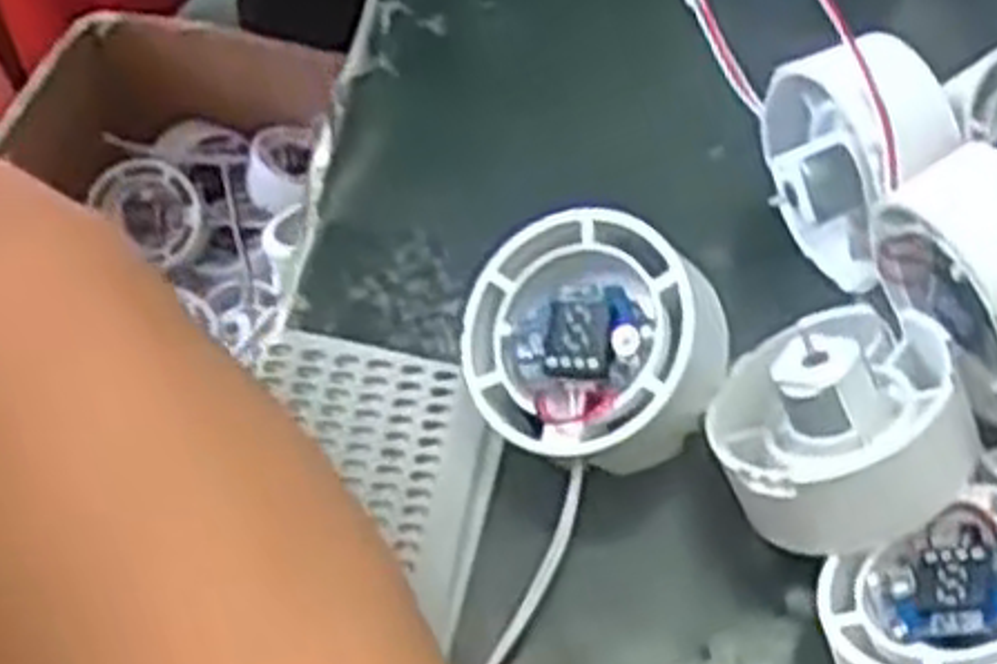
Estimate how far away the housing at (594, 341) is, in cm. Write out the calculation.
Edge pixels: (459, 341), (730, 341)
Actual span ≈ 5.9 cm
Span in pixels = 730 − 459 = 271 px
Focal length ≈ 1440 px
Distance from the camera = focal length × actual span ÷ span in pixels = 1440 × 5.9 ÷ 271 = 31.4 cm
